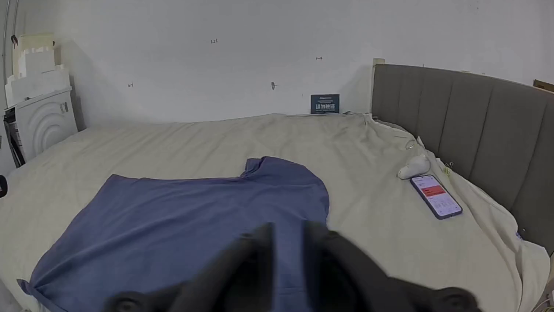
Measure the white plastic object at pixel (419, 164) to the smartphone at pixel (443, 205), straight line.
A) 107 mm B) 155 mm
B
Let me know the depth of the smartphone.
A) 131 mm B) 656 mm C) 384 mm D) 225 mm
C
